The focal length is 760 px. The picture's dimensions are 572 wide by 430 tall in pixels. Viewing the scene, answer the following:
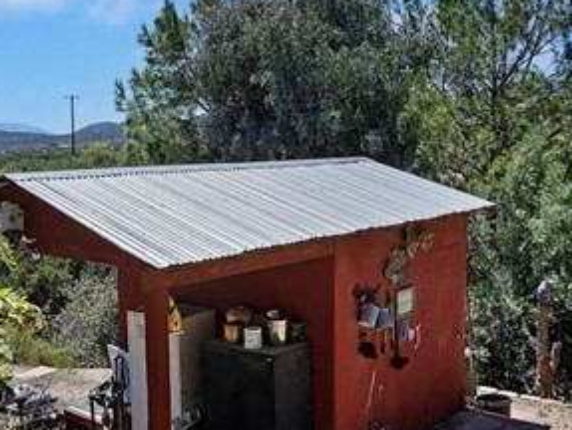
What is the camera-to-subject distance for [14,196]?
6414 millimetres

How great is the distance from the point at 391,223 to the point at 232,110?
11.3m

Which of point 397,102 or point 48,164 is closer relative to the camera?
point 397,102

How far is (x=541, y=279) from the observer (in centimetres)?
1285

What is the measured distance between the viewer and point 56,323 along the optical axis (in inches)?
640

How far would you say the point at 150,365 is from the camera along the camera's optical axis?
5.35m

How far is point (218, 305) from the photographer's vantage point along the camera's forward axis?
7.79 metres

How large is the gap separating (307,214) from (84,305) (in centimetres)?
1016

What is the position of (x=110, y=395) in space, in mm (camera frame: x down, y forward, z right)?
(1984, 8135, -1919)

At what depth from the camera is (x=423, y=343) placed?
29.3 feet

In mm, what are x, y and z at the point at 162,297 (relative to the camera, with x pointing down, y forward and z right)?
(584, 5283, -872)

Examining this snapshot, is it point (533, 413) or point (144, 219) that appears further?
point (533, 413)

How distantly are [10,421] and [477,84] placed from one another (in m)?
11.8

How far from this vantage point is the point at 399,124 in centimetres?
1692

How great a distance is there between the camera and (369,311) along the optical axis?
7566mm

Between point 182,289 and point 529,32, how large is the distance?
436 inches

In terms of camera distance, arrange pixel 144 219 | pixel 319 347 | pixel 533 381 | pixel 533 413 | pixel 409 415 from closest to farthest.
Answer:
pixel 144 219 → pixel 319 347 → pixel 409 415 → pixel 533 413 → pixel 533 381

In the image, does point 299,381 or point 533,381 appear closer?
point 299,381

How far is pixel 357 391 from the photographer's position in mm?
7600

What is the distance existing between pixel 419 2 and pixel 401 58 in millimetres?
1844

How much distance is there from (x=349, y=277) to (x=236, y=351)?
1304 mm

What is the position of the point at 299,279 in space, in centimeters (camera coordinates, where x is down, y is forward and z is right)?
(62, 736, 11)

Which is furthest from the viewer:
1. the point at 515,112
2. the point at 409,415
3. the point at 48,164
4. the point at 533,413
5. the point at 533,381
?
the point at 48,164
